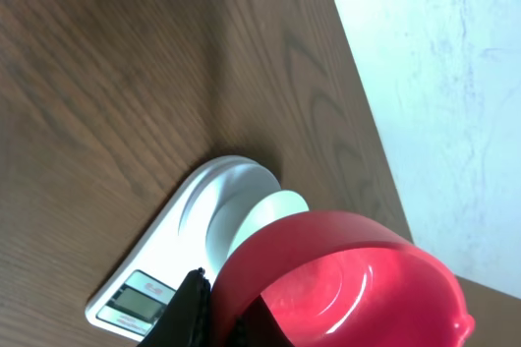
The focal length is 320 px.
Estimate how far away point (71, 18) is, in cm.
22.6
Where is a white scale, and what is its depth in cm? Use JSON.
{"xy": [230, 200], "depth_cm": 30.9}
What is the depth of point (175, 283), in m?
0.319
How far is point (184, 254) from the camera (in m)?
0.313
